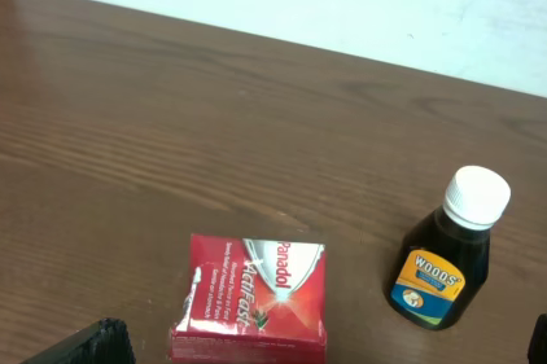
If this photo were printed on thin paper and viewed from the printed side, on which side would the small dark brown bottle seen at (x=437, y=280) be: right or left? right
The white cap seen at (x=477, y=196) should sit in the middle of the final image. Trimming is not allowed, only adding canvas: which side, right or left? right
